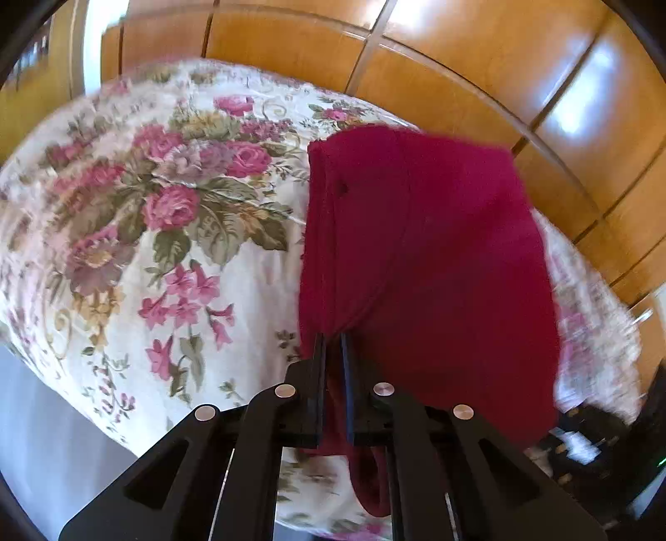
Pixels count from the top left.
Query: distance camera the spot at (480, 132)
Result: It's 428 millimeters away.
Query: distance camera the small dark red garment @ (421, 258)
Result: It's 146 millimeters away.
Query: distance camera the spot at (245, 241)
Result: It's 163 millimeters away.
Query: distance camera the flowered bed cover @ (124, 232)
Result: It's 137 millimeters away.
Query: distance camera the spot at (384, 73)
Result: It's 391 millimeters away.
